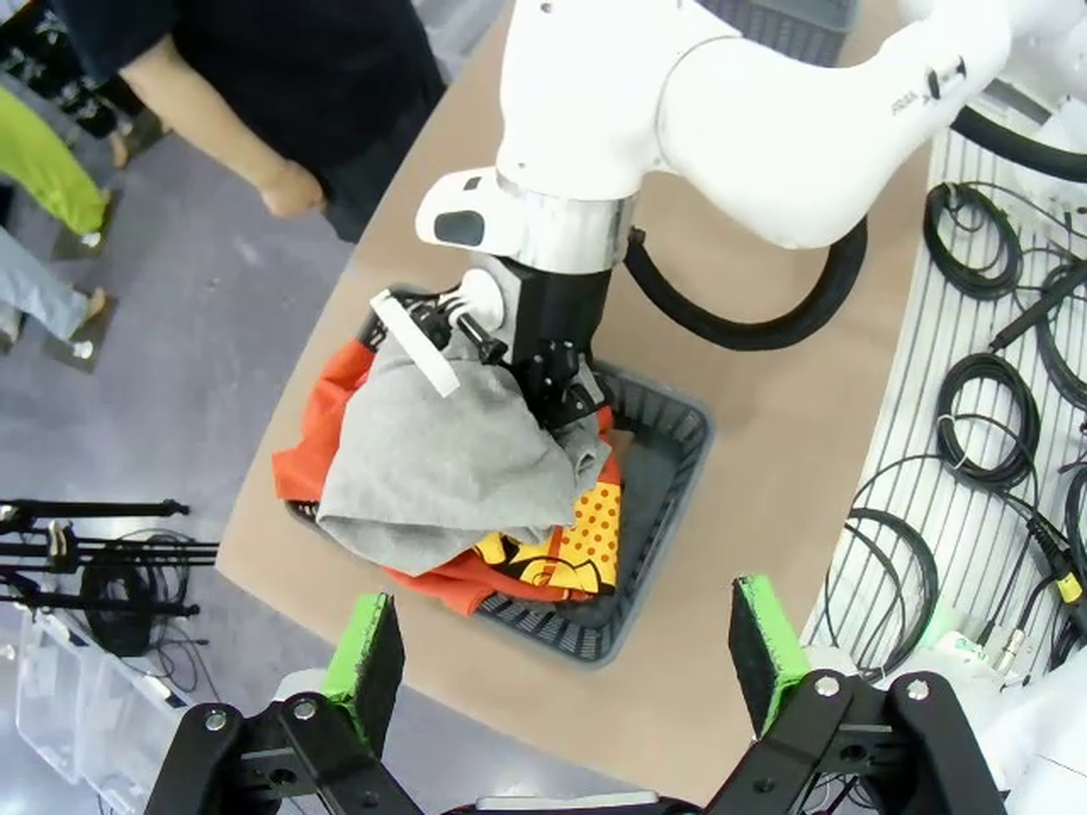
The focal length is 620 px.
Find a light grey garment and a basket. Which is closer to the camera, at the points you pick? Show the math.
Light grey garment: pixel (432, 474), depth ≈ 36.2 cm
Basket: pixel (805, 29), depth ≈ 53.4 cm
Depths: 36.2 < 53.4
Answer: light grey garment
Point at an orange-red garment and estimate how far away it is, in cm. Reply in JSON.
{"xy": [466, 581], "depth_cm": 44.7}
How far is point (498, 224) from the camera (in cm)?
33.6
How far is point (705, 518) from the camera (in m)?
0.564
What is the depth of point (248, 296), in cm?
166.7
